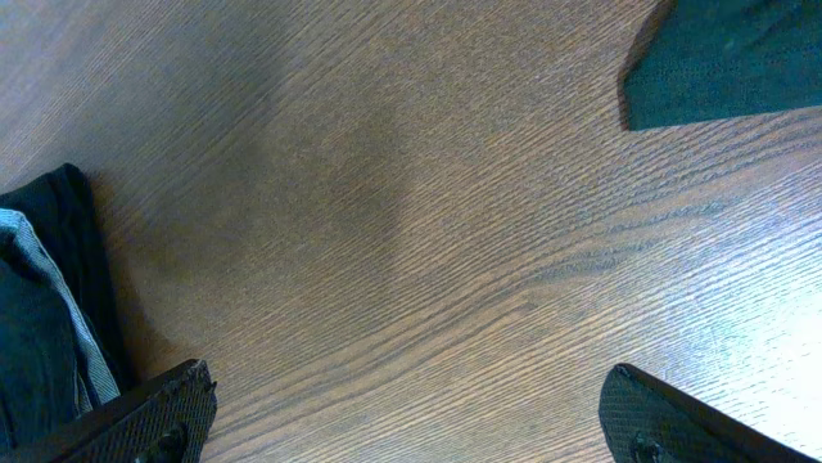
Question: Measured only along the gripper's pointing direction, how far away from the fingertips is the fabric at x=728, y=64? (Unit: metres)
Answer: about 0.126 meters

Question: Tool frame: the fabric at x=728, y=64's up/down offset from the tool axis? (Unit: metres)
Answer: 0.062 meters up

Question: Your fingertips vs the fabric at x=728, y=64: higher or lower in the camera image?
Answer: lower

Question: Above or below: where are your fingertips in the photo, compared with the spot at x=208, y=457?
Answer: above

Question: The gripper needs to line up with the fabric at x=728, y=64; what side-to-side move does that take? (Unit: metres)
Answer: 0.142 meters right

